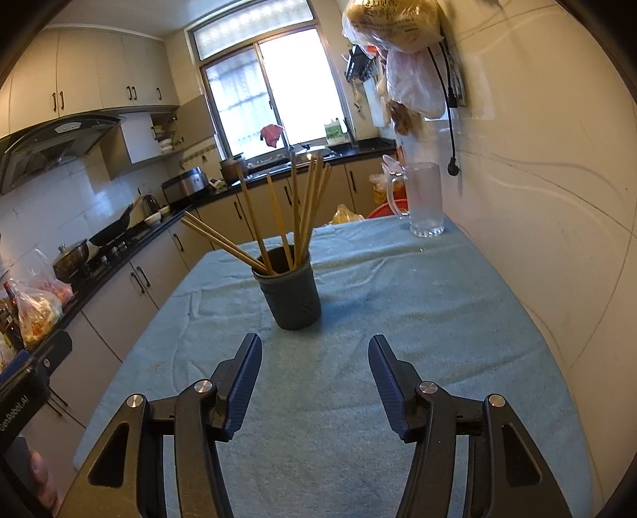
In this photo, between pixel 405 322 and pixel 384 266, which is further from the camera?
pixel 384 266

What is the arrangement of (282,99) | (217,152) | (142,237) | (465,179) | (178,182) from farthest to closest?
(217,152) → (282,99) → (178,182) → (142,237) → (465,179)

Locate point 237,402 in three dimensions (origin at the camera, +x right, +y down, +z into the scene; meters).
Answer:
(-0.028, 0.046, 0.077)

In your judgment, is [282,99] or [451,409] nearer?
[451,409]

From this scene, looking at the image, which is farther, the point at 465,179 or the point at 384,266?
the point at 465,179

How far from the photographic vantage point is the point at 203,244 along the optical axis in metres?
1.636

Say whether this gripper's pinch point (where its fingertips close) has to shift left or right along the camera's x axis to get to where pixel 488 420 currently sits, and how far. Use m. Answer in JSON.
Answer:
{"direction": "right", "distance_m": 0.054}

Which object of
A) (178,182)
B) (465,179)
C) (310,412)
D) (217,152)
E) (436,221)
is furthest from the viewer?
(217,152)

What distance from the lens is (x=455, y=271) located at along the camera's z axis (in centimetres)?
36.3

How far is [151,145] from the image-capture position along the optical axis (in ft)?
4.492

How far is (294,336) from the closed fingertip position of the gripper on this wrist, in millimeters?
219

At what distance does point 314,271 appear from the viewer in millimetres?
470

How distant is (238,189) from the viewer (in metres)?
1.506

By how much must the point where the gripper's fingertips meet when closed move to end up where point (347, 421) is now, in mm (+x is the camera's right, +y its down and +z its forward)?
(33, 112, 86)

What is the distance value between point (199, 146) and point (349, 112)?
1.328 metres

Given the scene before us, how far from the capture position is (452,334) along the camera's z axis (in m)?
0.266

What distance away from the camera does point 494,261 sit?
49.8 cm

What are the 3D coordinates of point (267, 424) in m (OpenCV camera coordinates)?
(-0.051, 0.164, 0.230)

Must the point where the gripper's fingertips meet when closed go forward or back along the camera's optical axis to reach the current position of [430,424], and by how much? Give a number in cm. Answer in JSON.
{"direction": "back", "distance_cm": 7.2}

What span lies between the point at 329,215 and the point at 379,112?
787 mm

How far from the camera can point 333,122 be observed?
1.699 m

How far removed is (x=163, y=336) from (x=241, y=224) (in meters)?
1.340

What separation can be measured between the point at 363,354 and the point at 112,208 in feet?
6.370

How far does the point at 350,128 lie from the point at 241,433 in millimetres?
2008

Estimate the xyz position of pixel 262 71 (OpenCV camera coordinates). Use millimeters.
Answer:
(-434, -1719, 1502)

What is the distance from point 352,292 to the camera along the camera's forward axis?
0.391 metres

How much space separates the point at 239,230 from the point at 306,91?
130.1 cm
